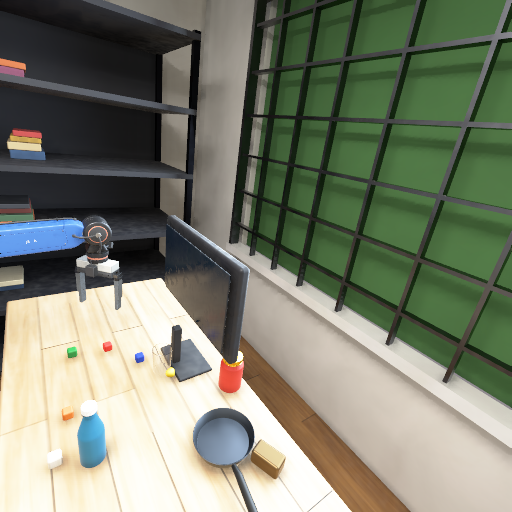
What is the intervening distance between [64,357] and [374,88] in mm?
1732

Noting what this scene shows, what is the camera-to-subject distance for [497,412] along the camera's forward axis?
1.052m

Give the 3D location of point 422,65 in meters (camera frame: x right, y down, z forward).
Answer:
(0.686, -0.785, 1.227)

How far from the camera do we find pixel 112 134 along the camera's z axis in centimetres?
227.6

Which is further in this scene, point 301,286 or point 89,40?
point 89,40

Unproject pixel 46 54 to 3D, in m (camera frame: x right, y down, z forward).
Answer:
(-1.339, -1.288, 1.903)

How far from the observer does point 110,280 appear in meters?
2.147

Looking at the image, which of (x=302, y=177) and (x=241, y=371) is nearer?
(x=241, y=371)

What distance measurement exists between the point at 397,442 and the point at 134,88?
2819 millimetres

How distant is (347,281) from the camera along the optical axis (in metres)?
1.501

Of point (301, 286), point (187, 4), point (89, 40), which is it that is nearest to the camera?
point (301, 286)

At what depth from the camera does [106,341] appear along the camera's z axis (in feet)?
3.865

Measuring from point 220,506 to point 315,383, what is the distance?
4.164ft

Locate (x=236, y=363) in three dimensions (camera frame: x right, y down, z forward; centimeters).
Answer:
(-6.4, 35.5, 98.3)

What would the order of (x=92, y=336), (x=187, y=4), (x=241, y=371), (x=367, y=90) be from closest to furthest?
1. (x=241, y=371)
2. (x=92, y=336)
3. (x=367, y=90)
4. (x=187, y=4)

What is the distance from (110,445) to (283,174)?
1.673m

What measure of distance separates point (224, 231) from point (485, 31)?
1960 millimetres

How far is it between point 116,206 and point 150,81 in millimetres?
1012

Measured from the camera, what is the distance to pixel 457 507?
1.259 metres

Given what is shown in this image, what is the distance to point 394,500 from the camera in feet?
4.832

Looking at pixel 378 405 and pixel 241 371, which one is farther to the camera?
pixel 378 405

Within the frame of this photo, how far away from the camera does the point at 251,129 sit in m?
2.061

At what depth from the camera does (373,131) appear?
4.694ft
